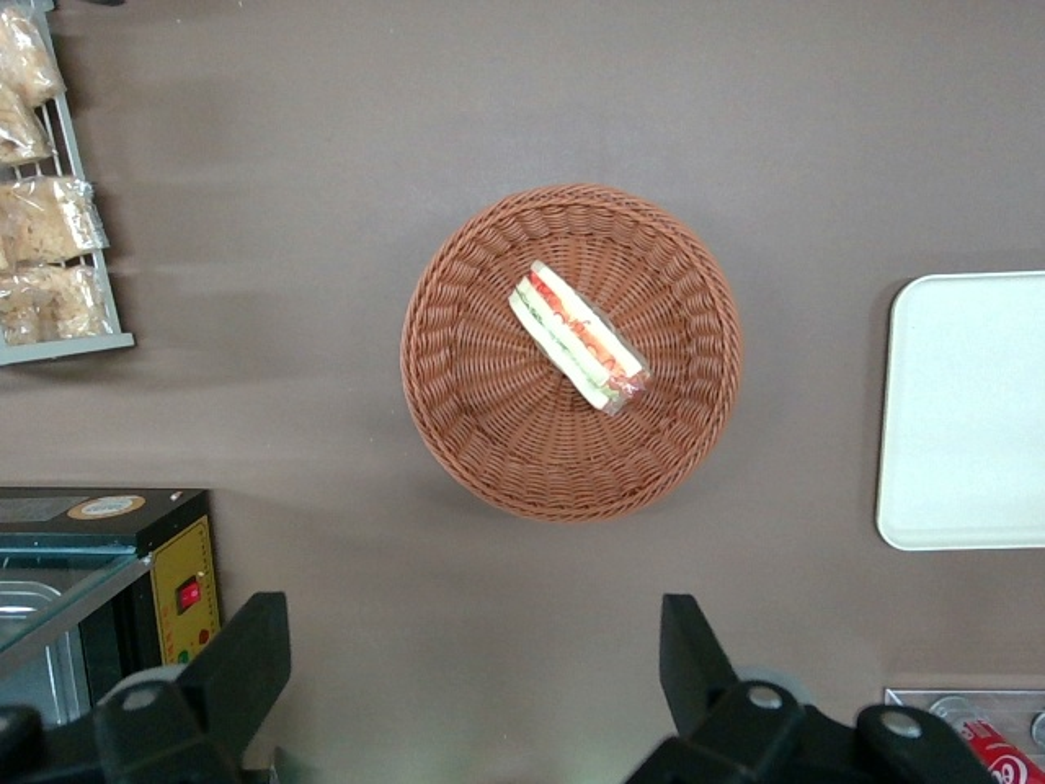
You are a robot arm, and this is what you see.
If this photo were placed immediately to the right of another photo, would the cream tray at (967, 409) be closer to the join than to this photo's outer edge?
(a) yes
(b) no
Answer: (b)
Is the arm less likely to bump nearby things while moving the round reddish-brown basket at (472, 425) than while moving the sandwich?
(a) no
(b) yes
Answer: (a)
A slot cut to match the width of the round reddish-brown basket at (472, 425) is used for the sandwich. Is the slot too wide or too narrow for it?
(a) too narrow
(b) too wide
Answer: (b)
